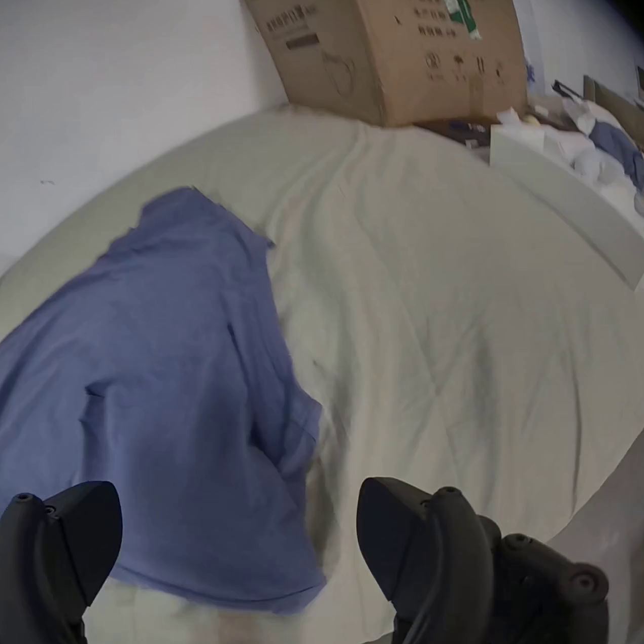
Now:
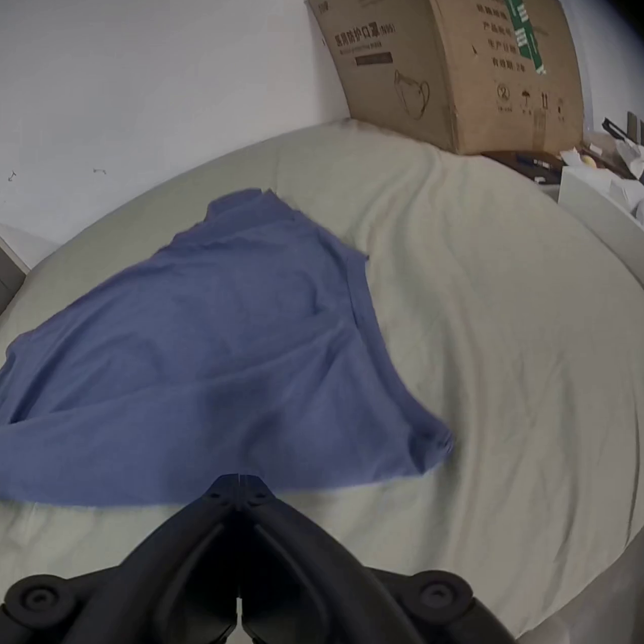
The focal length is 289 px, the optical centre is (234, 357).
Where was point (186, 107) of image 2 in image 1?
[124, 109]
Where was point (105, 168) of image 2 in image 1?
[51, 178]
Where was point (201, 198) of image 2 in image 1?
[139, 200]
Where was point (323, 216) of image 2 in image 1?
[241, 208]
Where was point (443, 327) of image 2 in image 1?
[341, 302]
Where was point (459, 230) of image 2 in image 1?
[371, 205]
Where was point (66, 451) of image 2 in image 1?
[29, 453]
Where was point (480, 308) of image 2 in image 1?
[383, 279]
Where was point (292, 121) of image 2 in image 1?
[229, 111]
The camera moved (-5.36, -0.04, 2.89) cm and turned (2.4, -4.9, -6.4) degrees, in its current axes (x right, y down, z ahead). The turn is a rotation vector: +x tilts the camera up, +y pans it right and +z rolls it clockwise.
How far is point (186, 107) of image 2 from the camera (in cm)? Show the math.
In image 1: (124, 109)
Lens distortion: too large to triangulate
Depth ~ 71.8 cm
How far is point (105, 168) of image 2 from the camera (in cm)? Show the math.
In image 1: (51, 178)
Lens distortion: too large to triangulate
Depth ~ 84.6 cm
